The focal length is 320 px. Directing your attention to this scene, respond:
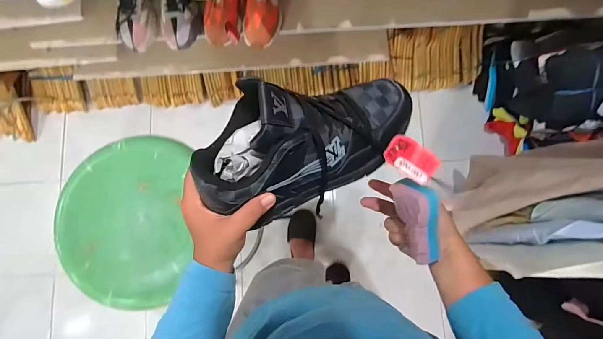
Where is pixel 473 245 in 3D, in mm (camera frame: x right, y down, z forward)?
(532, 237, 1000)

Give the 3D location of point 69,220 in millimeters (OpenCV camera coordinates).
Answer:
(-446, 99, 608)

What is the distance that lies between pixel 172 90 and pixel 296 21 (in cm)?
76.3

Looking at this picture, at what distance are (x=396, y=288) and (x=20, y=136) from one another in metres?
1.79

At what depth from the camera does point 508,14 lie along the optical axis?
0.94 meters

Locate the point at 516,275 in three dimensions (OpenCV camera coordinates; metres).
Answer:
(0.527, 0.261, 0.794)

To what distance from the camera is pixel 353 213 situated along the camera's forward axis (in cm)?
134.2

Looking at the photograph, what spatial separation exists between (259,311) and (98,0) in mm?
1002

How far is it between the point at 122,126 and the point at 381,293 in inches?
53.43

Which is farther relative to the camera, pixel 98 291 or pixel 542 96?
pixel 542 96

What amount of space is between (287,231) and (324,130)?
1.05 m

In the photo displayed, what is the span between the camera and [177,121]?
147.2 centimetres

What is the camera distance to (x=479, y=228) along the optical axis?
1.00m

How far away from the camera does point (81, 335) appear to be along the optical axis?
145.1cm

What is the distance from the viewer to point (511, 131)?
50.70 inches

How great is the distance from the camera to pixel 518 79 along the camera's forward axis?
1.22 metres

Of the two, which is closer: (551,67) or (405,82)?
(551,67)

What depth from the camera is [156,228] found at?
24.43 inches

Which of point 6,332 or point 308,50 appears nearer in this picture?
point 308,50

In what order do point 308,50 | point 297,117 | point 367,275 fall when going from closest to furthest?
point 297,117 < point 308,50 < point 367,275

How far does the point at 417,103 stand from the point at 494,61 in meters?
0.32

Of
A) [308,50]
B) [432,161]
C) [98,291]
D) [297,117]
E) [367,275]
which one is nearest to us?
[297,117]

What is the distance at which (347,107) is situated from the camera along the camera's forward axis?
0.38 meters
